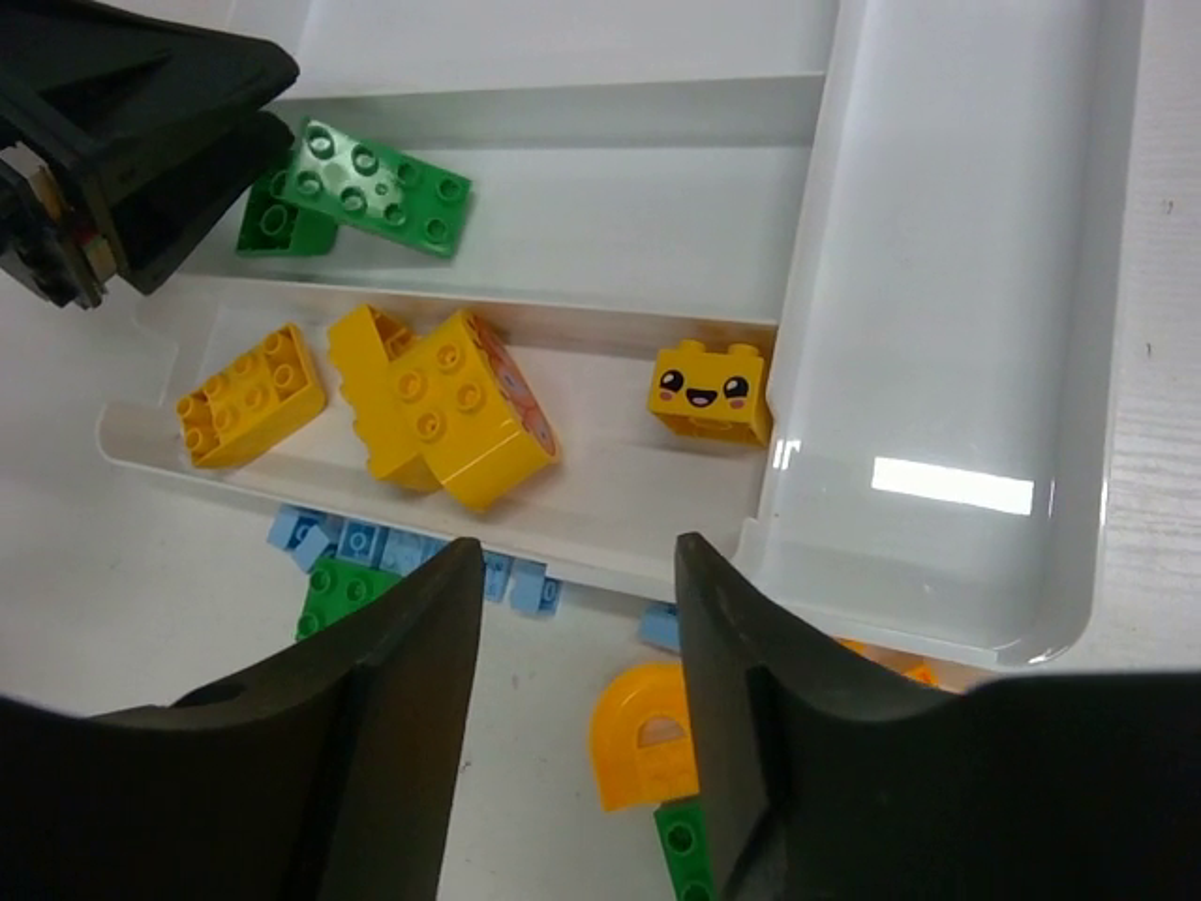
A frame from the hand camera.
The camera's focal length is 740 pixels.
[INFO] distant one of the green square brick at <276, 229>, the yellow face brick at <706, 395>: The green square brick
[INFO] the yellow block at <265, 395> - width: 0.04 meters
